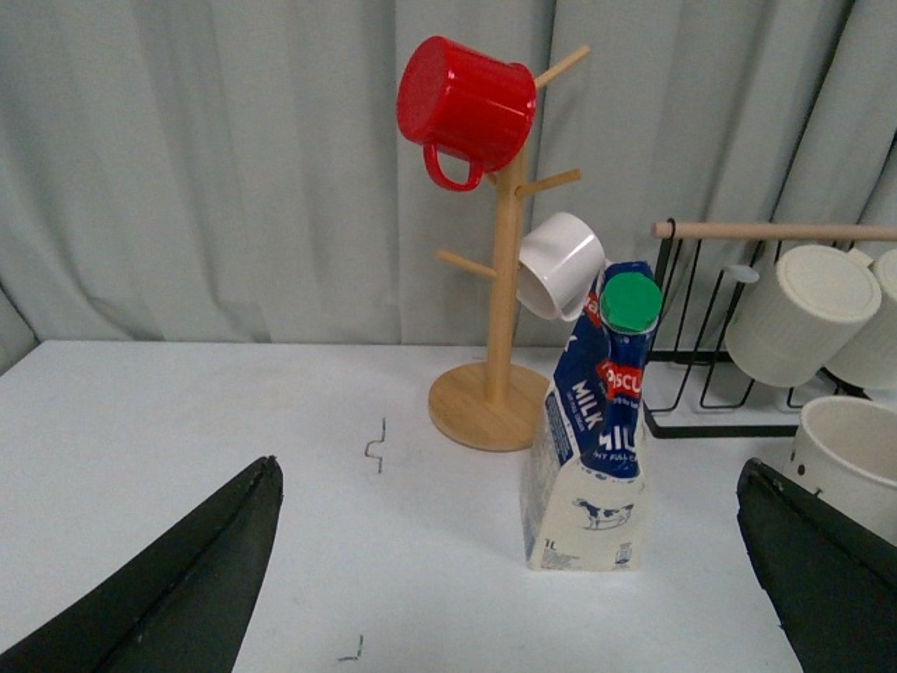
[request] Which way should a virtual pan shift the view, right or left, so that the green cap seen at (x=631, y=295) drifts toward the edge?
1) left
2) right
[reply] 1) left
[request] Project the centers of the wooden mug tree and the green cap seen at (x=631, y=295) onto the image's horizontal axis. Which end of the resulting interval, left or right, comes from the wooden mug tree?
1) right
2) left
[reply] 2) left
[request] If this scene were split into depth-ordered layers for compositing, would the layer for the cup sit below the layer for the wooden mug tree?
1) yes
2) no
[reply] 2) no
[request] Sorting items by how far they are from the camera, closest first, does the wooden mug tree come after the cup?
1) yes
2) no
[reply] 1) yes
